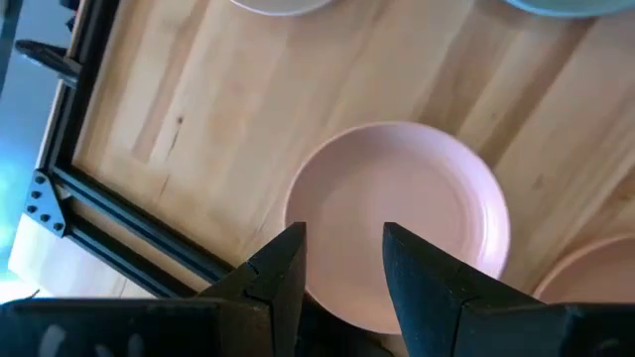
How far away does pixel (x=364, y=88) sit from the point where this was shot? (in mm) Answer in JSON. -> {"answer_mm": 296}
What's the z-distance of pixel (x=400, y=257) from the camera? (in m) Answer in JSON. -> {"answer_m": 0.087}
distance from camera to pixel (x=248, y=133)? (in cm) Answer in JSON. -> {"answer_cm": 32.8}
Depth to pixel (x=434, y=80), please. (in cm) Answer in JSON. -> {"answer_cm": 28.2}
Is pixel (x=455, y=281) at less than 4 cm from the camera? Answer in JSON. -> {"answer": false}
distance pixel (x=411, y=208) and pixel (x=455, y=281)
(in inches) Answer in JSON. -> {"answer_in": 9.6}
